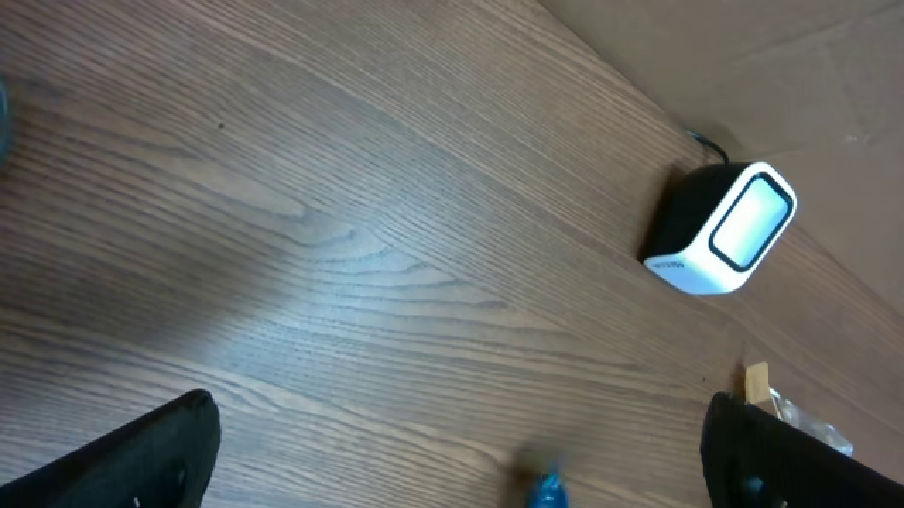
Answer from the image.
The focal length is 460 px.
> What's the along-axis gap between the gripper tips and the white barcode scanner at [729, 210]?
319mm
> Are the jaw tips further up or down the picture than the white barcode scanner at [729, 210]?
down
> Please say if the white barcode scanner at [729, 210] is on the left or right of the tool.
right
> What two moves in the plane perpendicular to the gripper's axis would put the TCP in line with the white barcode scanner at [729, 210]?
right 250mm and down 73mm
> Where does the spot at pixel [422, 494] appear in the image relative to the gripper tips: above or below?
below
